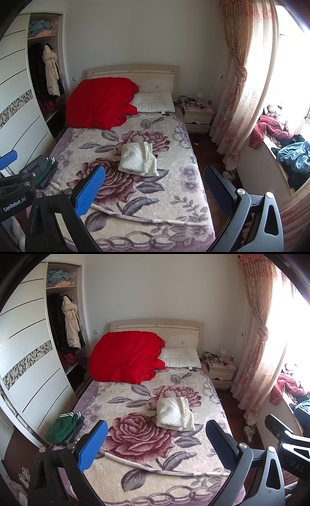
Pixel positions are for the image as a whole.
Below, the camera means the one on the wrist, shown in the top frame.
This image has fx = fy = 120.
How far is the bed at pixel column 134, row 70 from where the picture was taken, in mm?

Maybe 1572 mm.

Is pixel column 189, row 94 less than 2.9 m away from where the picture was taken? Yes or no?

Yes.

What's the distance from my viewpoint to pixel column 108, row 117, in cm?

It's roughly 142.7 cm from the lens.

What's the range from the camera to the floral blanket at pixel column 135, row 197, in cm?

Roughly 76.0 cm from the viewpoint.

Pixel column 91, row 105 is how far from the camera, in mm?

Roughly 1356 mm.

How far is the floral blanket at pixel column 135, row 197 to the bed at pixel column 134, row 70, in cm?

It's about 159.6 cm.

